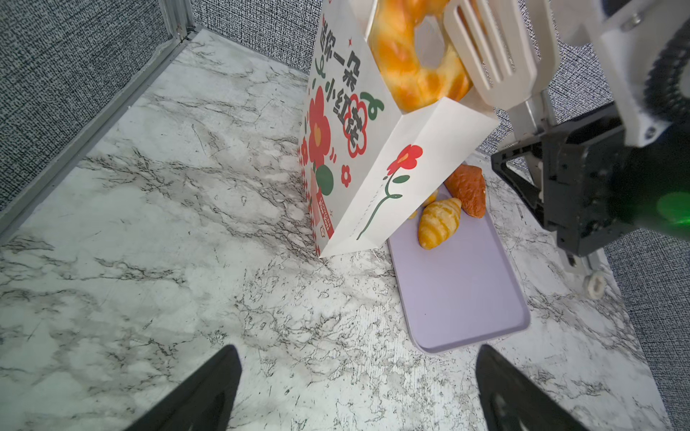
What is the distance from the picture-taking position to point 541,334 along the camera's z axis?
1.522 ft

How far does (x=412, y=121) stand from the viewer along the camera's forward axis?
0.602 feet

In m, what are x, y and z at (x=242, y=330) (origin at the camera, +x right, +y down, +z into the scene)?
(-0.145, 0.131, 0.307)

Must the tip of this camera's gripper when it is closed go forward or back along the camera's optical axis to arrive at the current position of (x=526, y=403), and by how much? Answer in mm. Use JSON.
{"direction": "back", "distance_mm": 27}

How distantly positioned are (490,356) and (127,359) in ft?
1.172

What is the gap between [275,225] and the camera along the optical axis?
0.380 m

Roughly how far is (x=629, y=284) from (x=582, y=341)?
0.315m

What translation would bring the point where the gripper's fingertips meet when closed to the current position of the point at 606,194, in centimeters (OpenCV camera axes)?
(13.9, -6.5, 3.9)

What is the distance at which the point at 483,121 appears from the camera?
0.197 m

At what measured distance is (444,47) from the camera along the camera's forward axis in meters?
0.184

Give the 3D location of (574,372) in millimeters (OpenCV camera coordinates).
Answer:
(410, 266, 452)

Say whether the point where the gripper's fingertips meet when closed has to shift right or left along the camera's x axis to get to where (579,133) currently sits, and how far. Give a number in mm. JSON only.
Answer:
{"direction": "right", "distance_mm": 126}

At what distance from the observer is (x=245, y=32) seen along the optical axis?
536mm

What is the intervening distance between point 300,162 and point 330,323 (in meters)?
0.263

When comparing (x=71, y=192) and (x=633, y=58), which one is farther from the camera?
(x=71, y=192)

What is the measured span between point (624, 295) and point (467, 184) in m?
0.567

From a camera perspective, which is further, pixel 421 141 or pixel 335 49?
pixel 335 49

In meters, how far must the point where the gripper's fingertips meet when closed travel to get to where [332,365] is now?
0.267

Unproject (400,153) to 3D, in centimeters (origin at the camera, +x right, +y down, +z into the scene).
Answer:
(4.0, -5.6, 21.7)

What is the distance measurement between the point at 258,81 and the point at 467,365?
0.623 m

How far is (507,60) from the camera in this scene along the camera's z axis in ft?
0.551

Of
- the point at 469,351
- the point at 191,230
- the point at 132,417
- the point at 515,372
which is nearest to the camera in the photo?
the point at 515,372

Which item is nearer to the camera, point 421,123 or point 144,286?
point 421,123

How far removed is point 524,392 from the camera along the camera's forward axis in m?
0.070

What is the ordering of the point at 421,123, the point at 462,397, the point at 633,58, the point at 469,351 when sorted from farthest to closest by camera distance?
1. the point at 469,351
2. the point at 462,397
3. the point at 421,123
4. the point at 633,58

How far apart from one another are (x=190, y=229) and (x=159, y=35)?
441 millimetres

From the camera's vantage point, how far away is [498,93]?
0.582ft
